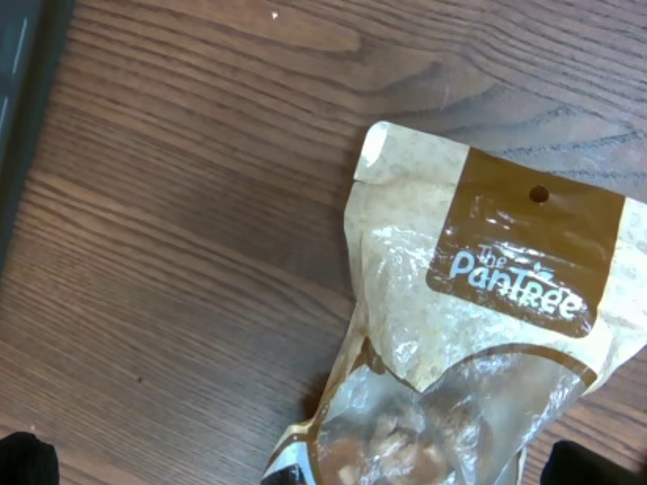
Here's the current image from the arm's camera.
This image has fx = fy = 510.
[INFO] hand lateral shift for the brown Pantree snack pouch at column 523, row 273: right: 9.6 cm
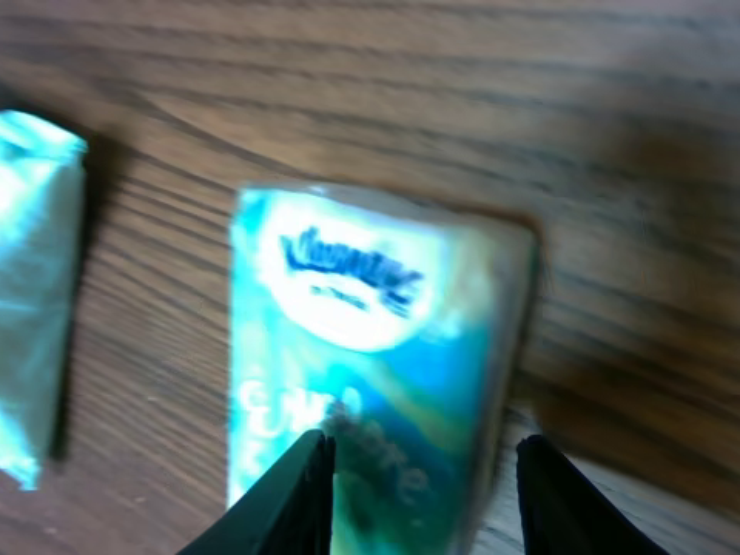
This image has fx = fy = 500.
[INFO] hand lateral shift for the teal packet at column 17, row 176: left: 9.9 cm
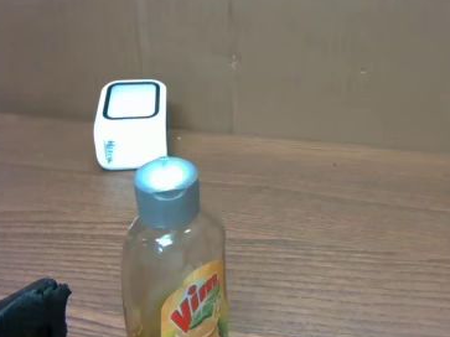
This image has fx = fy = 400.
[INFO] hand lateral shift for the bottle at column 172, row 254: left: 5.2 cm
